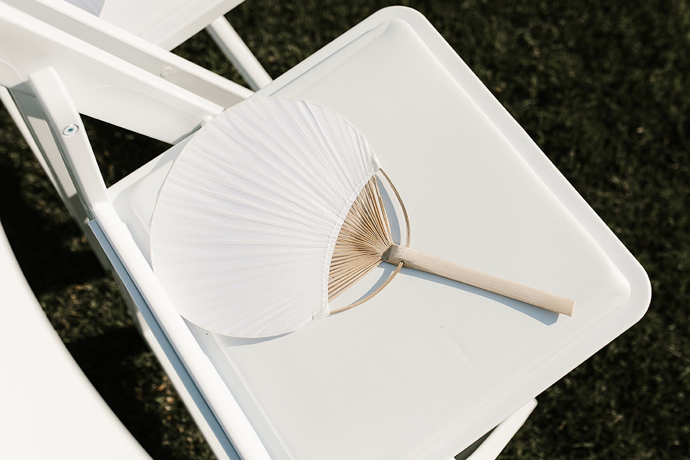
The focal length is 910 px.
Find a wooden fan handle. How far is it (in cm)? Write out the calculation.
Pixel: (477, 278)
Edges: (384, 252), (574, 309)
Size in pixels = sqrt((574 - 384)**2 + (309 - 252)**2) = 198 px
Real size ~ 18.5 cm
Distance from the camera = focal length * real size / size in pixels = 910 * 18.5 / 198 = 85.0 cm
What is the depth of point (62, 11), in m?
0.80
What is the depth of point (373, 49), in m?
0.93
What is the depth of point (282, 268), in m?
0.85
